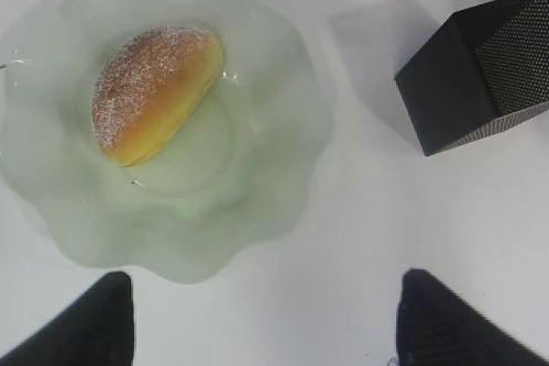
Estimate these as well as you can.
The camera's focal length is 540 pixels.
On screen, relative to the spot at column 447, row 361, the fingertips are higher.
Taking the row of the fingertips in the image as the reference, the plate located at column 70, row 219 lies above it.
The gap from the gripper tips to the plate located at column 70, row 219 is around 265 millimeters.
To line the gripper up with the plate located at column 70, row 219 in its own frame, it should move 125 millimeters to the left and 87 millimeters down.
